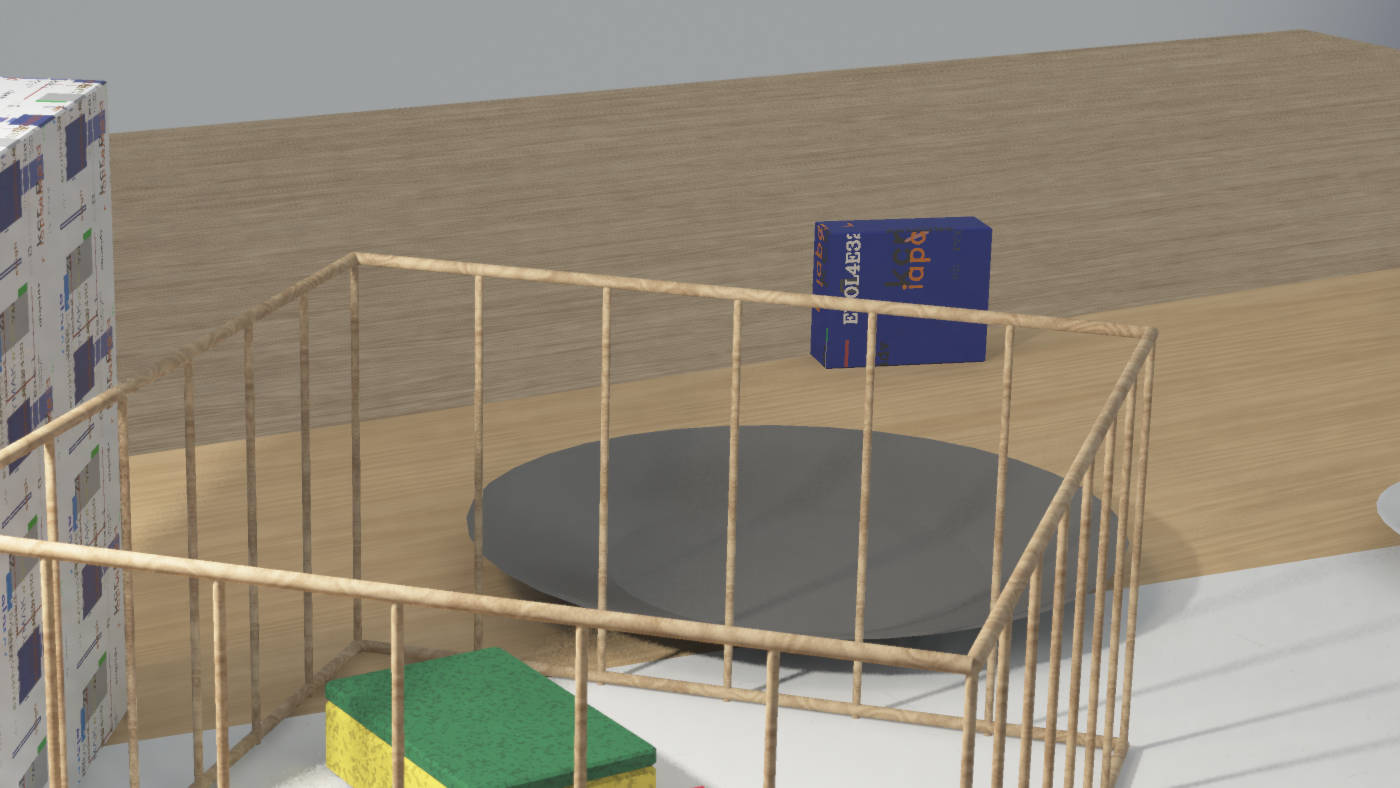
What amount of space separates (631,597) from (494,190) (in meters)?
4.072

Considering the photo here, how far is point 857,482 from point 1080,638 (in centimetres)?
41.0

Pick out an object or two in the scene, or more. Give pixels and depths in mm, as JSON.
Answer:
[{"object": "box", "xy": [901, 275], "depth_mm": 1469}]

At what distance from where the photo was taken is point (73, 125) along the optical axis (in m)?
0.922

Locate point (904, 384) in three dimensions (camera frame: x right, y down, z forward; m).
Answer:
(0.102, -0.005, 1.451)

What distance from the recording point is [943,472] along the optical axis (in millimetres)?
1260

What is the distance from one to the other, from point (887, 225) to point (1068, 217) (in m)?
3.643

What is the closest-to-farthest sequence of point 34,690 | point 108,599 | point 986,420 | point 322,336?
1. point 34,690
2. point 108,599
3. point 986,420
4. point 322,336

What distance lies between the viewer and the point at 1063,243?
15.995ft

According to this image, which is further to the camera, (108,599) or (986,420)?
(986,420)

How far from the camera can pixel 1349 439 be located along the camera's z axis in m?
1.378

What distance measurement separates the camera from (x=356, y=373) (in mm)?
1051

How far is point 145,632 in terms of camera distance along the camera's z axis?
3.604 ft

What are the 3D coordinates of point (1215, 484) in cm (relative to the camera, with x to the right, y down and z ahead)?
(23.2, 4.1, 130.6)

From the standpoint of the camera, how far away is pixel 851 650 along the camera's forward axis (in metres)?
0.679

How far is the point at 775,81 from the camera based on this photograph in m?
6.292

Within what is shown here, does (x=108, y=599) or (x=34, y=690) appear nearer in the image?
(x=34, y=690)

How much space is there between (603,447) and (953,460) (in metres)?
0.275
